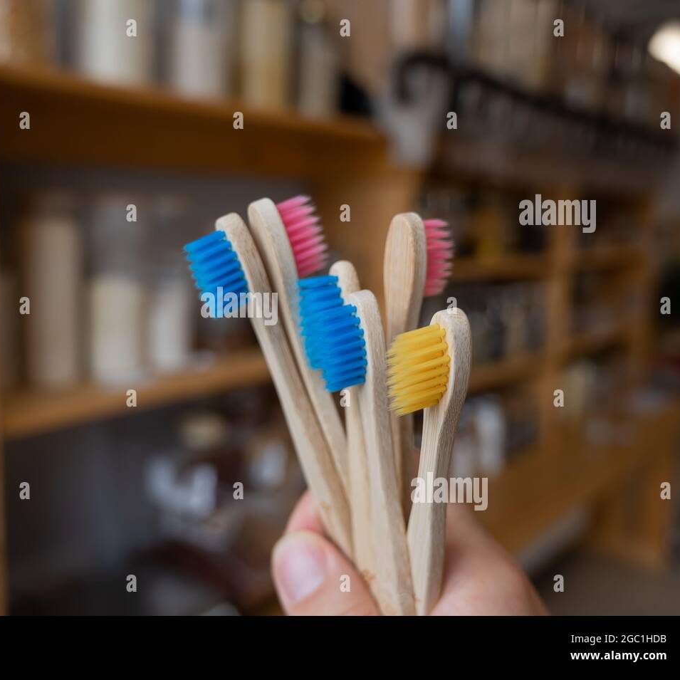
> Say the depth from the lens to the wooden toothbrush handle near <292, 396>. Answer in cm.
Roughly 24.0 centimetres
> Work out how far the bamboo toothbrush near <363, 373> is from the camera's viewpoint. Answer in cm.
Roughly 21.9 centimetres
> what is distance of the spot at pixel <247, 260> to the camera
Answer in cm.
Roughly 21.7 centimetres
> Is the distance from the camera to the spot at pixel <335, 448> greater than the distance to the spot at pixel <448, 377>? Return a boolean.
True
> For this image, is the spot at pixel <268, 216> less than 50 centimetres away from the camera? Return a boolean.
True
